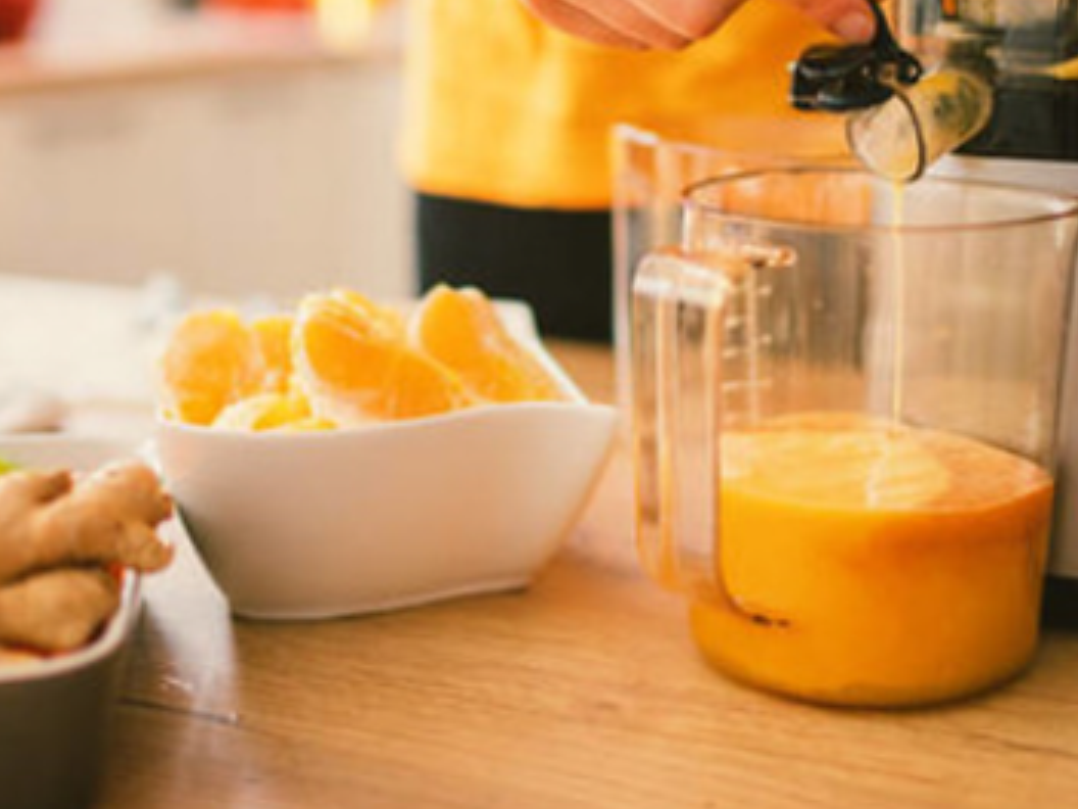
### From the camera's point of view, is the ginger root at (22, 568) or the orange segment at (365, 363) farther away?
the orange segment

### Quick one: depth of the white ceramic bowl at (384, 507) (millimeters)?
925 millimeters

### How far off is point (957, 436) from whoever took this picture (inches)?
36.1 inches

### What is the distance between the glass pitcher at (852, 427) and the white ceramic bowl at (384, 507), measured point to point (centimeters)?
15.9 centimeters

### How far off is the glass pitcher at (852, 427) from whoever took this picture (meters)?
0.918 meters

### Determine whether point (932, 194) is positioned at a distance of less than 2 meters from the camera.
yes

